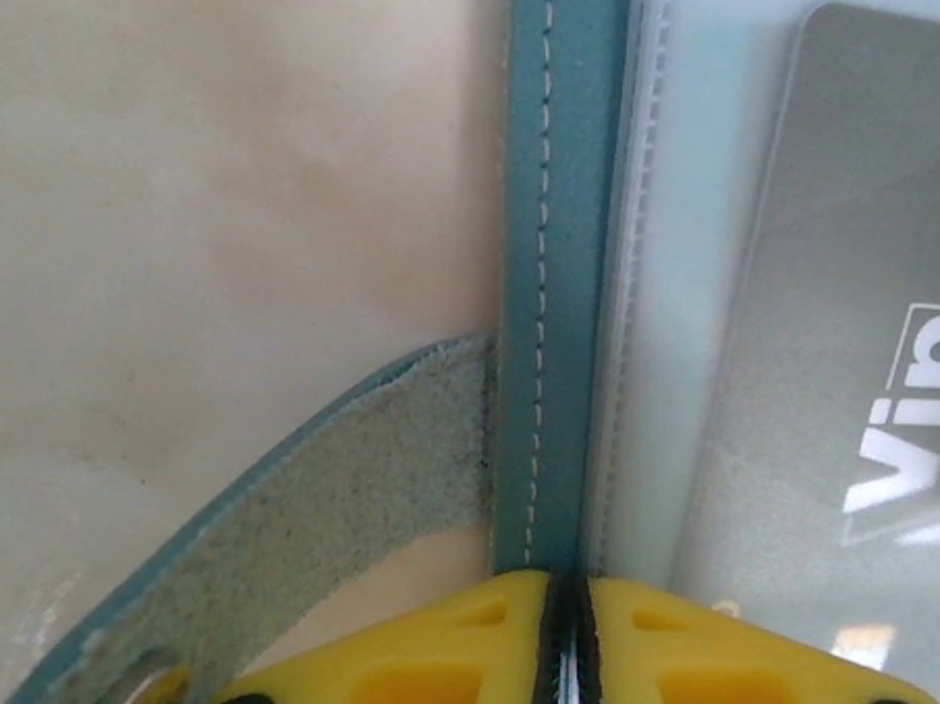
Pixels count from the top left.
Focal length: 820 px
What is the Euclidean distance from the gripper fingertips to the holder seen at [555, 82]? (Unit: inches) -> around 2.3 in
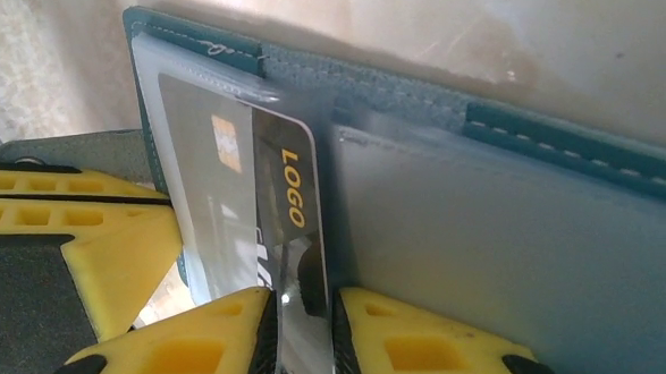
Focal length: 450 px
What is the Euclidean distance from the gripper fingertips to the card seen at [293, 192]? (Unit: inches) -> around 1.1 in
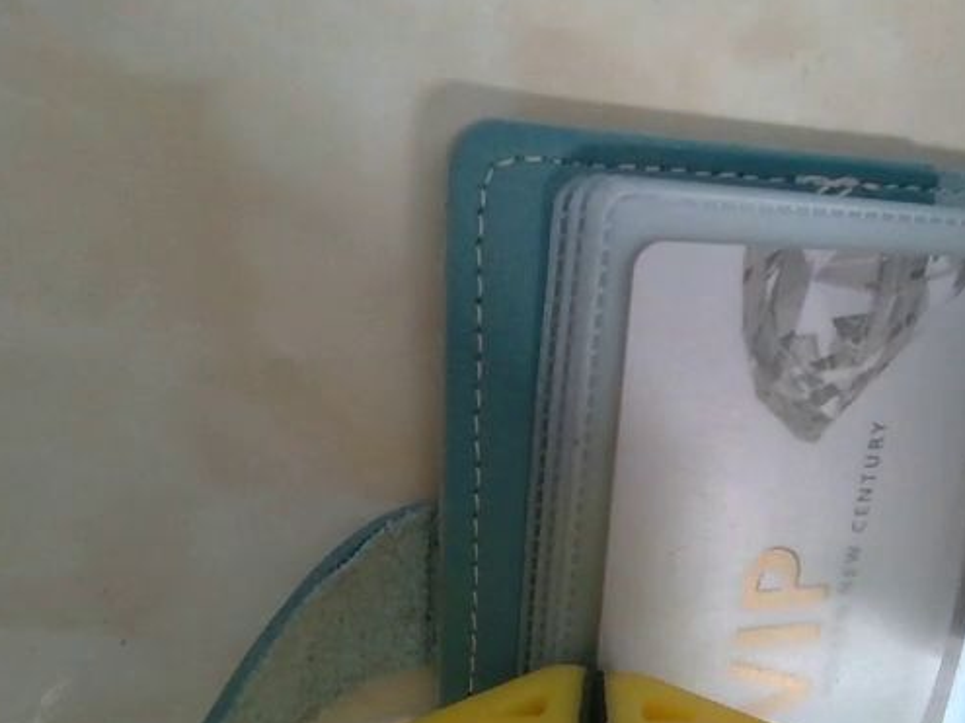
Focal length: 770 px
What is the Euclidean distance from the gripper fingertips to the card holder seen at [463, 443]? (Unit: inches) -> around 1.5 in
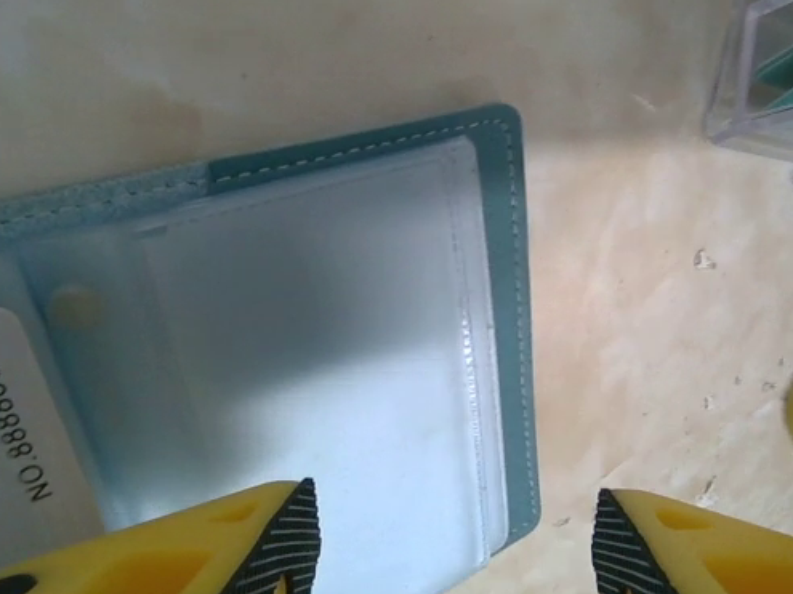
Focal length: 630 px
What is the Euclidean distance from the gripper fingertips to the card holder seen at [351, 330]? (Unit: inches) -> around 1.4 in
